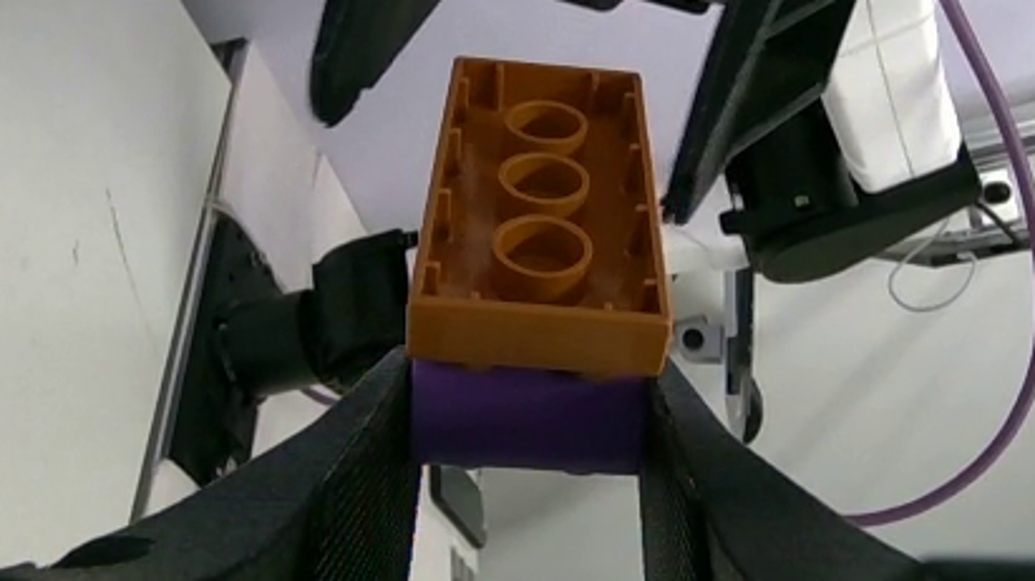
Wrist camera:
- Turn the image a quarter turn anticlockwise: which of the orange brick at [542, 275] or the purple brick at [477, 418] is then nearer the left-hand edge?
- The orange brick
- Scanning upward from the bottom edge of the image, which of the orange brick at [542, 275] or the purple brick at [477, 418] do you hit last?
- The orange brick
